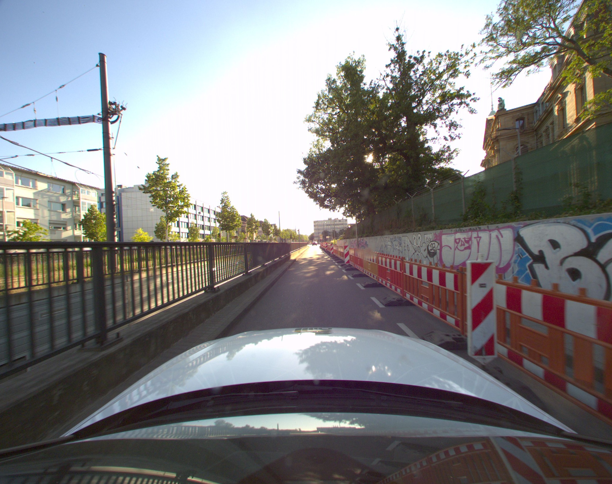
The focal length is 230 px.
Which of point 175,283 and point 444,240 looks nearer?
point 175,283

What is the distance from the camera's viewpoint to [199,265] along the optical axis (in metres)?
4.30

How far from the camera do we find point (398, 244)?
1297 centimetres

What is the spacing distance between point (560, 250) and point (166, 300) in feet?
23.0

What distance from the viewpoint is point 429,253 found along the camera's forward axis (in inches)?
372

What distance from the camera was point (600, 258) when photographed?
12.4 feet

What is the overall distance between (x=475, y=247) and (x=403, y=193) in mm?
15558

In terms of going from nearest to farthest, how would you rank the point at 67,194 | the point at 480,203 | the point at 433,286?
the point at 433,286
the point at 480,203
the point at 67,194

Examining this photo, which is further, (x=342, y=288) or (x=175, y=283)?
(x=342, y=288)

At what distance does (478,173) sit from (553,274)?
5.49 m

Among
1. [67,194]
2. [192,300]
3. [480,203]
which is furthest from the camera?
[67,194]

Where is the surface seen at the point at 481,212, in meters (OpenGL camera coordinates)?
(6.48, 1.07, -8.67)

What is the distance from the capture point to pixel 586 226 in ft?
13.0

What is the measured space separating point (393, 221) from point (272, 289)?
13.5m

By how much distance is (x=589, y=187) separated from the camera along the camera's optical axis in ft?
17.2

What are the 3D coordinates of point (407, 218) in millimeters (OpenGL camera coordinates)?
(6624, 1506, -15649)

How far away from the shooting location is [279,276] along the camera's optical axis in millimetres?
9932

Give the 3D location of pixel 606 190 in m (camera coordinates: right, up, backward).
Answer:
(6.42, 1.07, -4.96)

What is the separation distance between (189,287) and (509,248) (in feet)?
23.3

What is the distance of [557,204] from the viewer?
5944 millimetres

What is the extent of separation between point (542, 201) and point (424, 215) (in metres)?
6.74

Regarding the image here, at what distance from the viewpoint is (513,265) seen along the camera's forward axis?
17.9ft

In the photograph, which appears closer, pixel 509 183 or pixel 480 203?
pixel 509 183
